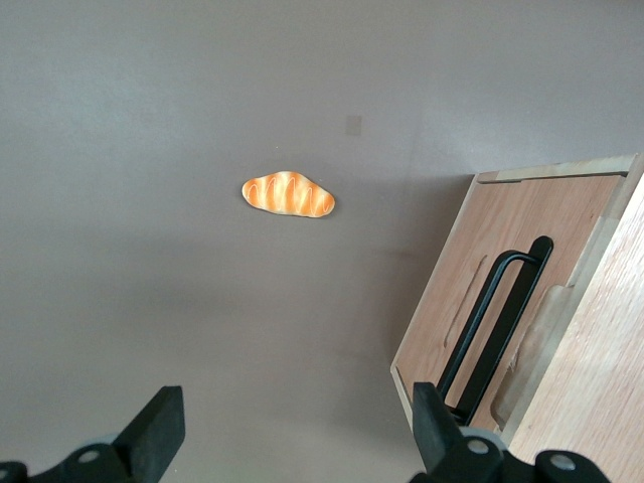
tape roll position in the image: not in this picture
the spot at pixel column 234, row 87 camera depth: 22.4 inches
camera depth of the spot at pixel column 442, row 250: 23.8 inches
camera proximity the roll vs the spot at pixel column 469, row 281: the spot at pixel column 469, row 281
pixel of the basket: no basket visible
